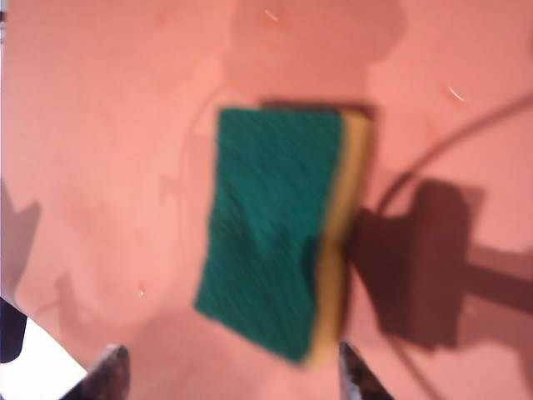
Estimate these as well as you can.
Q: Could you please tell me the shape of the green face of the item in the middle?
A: Roughly a rectangle
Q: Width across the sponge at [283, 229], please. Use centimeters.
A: 6.8 centimeters
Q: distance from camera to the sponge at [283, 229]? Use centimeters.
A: 16.6 centimeters
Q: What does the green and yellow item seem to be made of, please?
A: It seems to be made of soft yellow foam with a rough green scouring layer.
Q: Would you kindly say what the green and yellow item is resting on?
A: On a pinkish-orange surface
